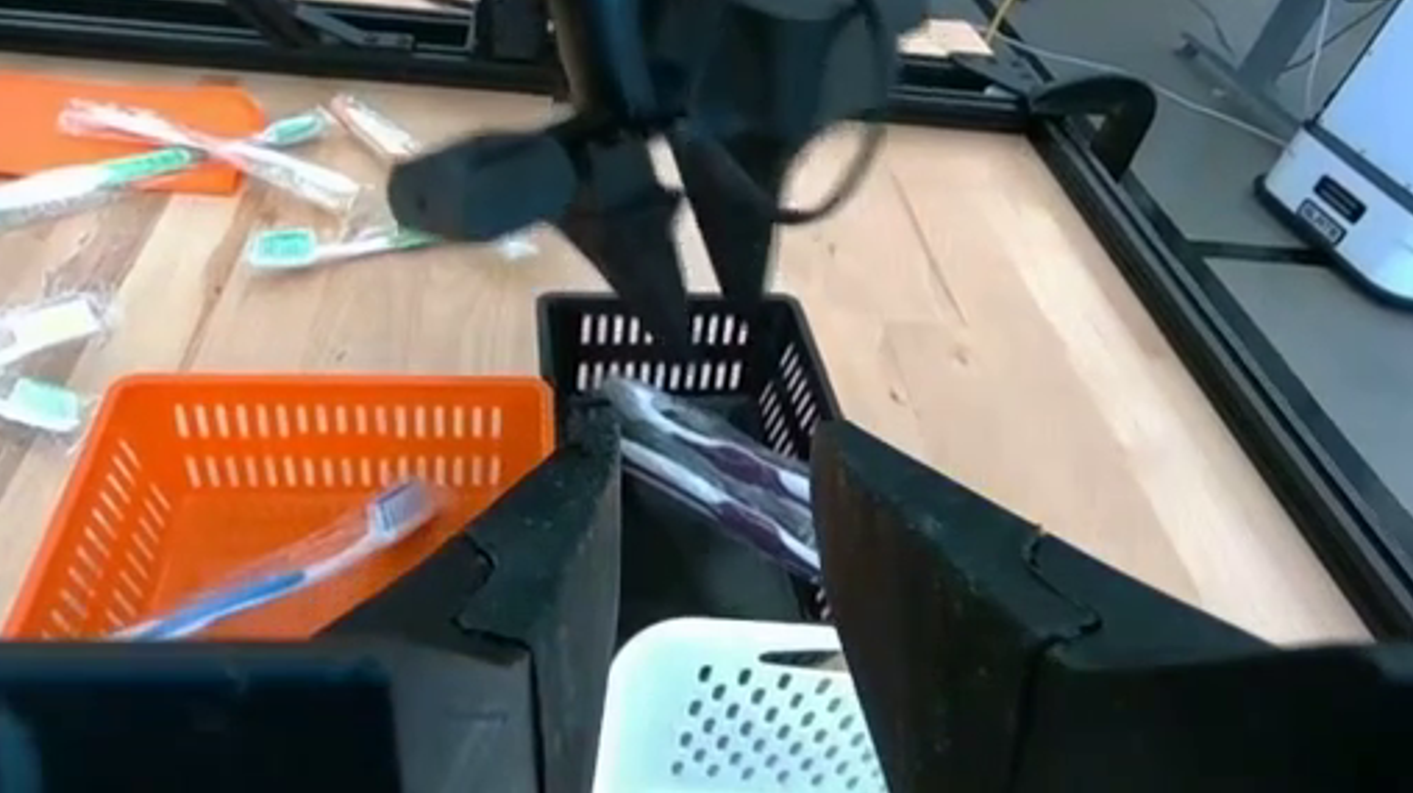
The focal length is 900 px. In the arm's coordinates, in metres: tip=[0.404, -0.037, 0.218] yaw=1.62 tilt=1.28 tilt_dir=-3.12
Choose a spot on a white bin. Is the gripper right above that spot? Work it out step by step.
White bin: pixel (735, 702)
Where the gripper would land: below the image
Error right in the image ≈ 0.034 m
Error up in the image ≈ 0.049 m
Image right, in the arm's axes = (cos(yaw), sin(yaw)) = (cos(1.62), sin(1.62)) = (-0.049, 0.999)
Image up, in the arm's axes = (-sin(yaw), cos(yaw)) = (-0.999, -0.049)
Move = error right × image right + error up × image up = 0.034 × (-0.049, 0.999) + 0.049 × (-0.999, -0.049) = (-0.051, 0.032) m
New position = tip + move = (0.404, -0.037) + (-0.051, 0.032) = (0.353, -0.005) m
Length of the move = √((-0.051)² + 0.032²) = 0.060 m
Lined up (within 0.02 m)? 0.060 ≥ 0.02, so no
